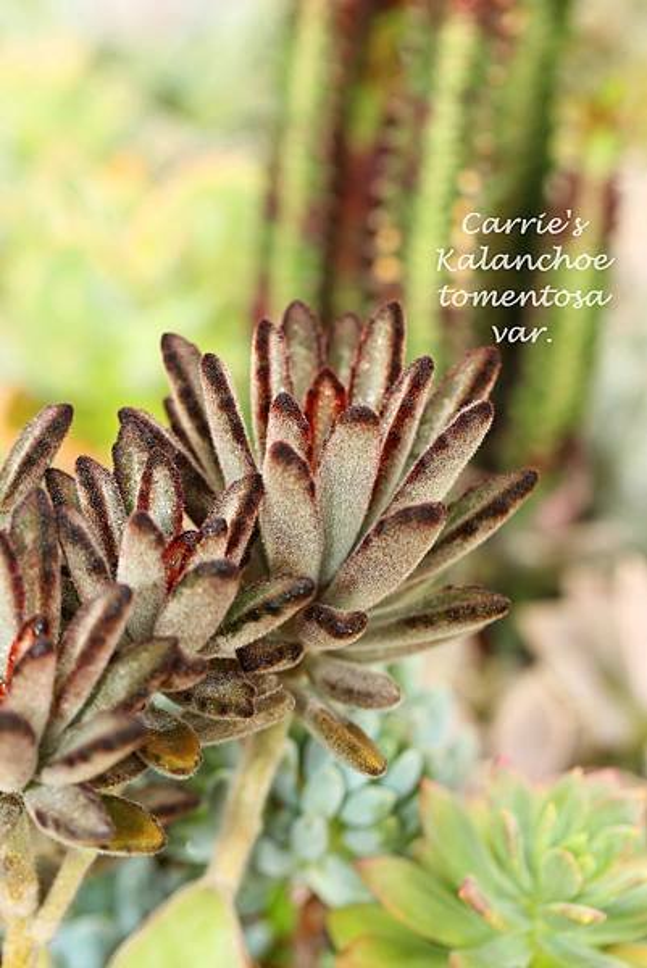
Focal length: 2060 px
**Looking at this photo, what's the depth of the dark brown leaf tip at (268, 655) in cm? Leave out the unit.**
47.9

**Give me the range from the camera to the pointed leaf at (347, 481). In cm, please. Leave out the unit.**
48.1

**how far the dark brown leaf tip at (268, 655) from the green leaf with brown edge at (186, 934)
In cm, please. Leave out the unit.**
9.2

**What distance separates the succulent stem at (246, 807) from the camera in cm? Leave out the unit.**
53.3

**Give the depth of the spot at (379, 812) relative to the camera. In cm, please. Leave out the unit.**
56.0

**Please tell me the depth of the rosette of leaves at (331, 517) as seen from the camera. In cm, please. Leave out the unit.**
48.9

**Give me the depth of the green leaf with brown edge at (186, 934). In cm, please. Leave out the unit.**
52.6

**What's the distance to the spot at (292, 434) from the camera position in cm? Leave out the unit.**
47.5

